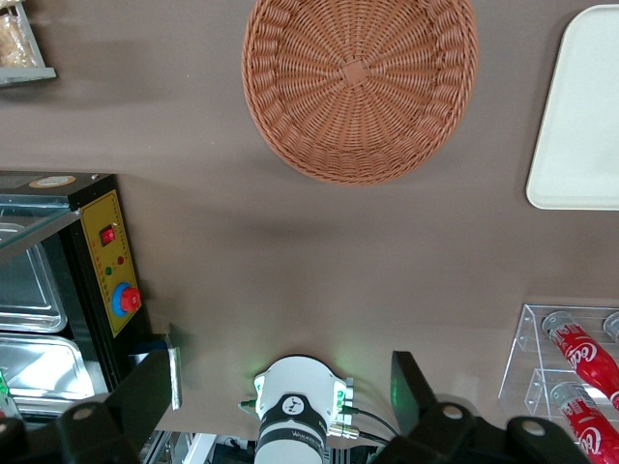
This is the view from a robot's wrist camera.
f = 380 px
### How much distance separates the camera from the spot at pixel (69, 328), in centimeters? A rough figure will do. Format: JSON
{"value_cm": 62}

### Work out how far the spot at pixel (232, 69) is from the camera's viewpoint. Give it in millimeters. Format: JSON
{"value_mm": 533}

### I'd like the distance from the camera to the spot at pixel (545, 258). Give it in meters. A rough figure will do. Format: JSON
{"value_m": 0.61}

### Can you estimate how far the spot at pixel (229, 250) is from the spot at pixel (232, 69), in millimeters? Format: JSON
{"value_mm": 295}

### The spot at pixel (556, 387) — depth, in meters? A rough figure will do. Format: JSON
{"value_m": 0.63}

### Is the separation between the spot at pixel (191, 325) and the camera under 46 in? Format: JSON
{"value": true}

